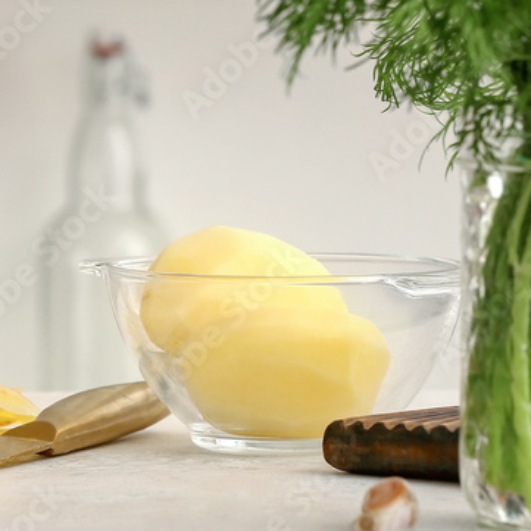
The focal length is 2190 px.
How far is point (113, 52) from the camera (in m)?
1.562
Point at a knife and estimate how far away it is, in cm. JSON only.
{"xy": [61, 431], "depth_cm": 80.5}
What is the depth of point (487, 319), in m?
0.684
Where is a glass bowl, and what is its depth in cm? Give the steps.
Location: (284, 344)
Edge pixels: (134, 350), (452, 333)
Apparent size = sqrt((452 - 134)**2 + (350 - 333)**2) = 318 px
Actual size ~ 11.6 cm
Distance from the camera = focal length * actual size / apparent size = 2190 * 11.6 / 318 = 79.9 cm
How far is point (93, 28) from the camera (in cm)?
161.2
